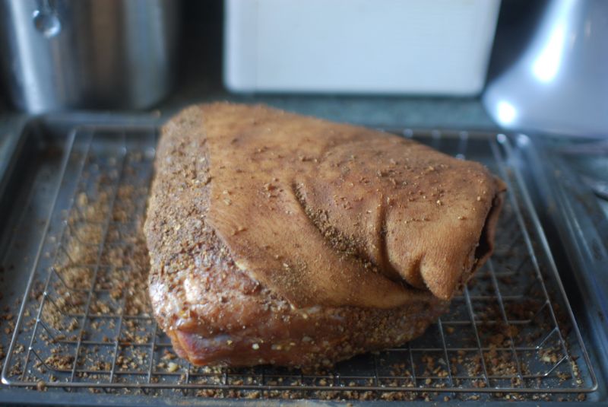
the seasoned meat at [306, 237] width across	0.250 metres
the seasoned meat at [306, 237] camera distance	0.720 metres
